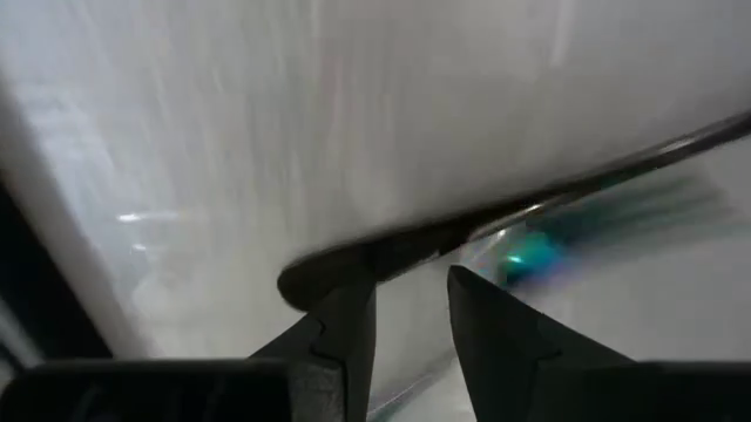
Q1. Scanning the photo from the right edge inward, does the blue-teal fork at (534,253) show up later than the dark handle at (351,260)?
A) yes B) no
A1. B

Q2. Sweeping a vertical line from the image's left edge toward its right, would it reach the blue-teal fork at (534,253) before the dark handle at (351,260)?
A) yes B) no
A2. B

